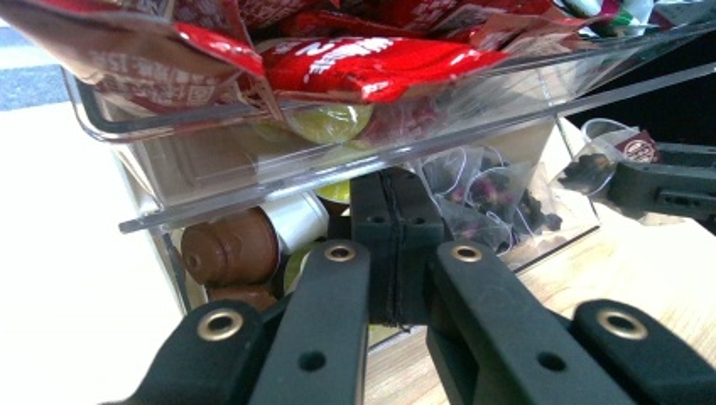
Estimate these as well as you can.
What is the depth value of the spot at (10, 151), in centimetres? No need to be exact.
Looks like 30 cm.
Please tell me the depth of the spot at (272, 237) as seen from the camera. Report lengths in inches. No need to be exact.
8 in or so.
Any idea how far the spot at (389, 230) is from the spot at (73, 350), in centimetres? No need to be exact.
Looks like 24 cm.
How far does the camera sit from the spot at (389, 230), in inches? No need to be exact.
That's 3 in.
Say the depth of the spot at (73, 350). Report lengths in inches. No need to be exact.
About 9 in from the camera.
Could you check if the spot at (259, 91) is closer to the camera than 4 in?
yep
